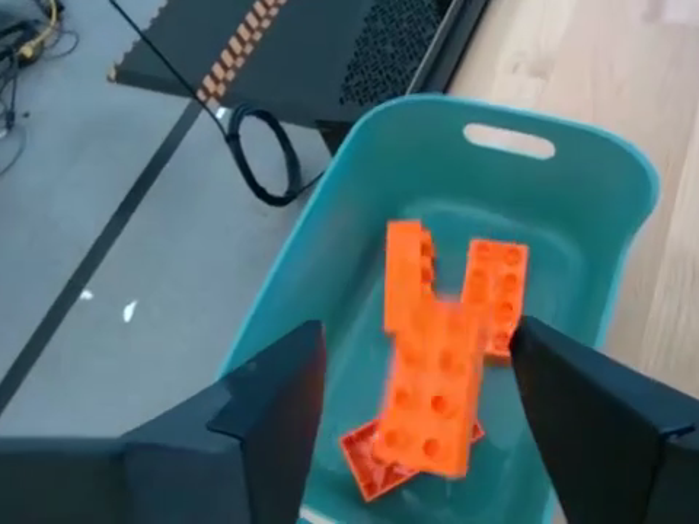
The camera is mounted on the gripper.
From the viewpoint of this photo, point (472, 58) is 0.334 m away.
Relative to the camera, point (358, 173) sits at a depth of 0.248 m.
The distance between the lens and point (200, 377) is 1.223 m.
Of point (567, 441) and point (175, 245), the camera is closer to point (567, 441).
Seen from the camera, point (222, 402) lies at a depth of 0.070 m.
